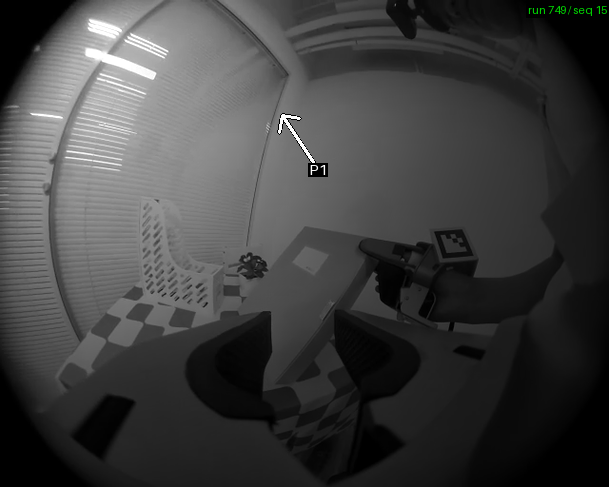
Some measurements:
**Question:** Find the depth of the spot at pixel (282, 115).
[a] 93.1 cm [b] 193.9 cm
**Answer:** a

